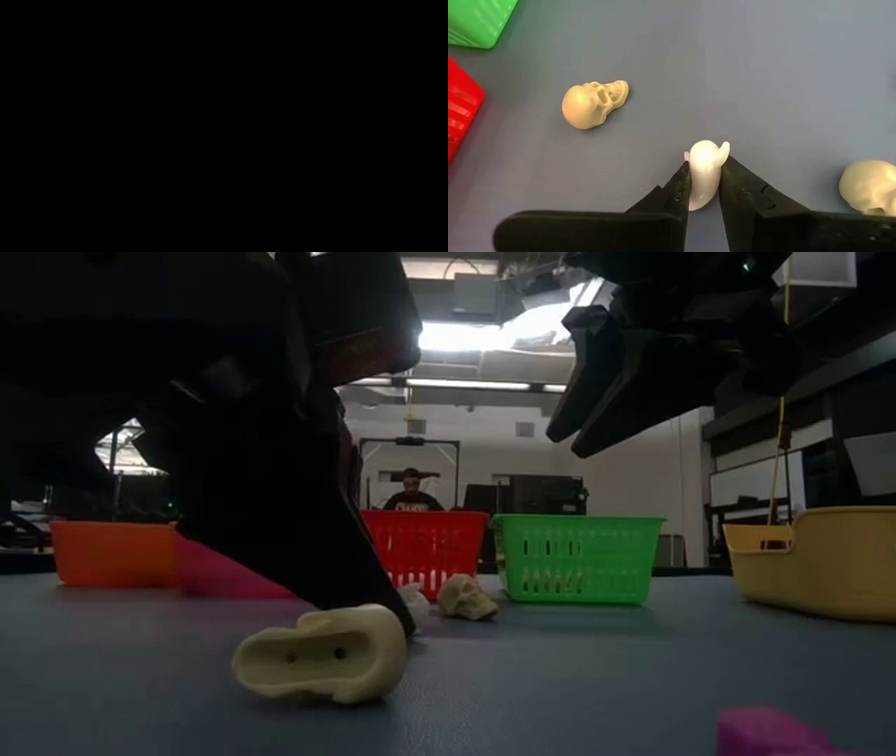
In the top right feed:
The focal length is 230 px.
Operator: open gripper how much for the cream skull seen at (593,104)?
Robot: 2.1 cm wide.
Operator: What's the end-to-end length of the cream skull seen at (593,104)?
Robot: I'd guess 3.2 cm.
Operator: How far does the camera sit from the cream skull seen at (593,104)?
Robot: Its depth is about 10.8 cm.
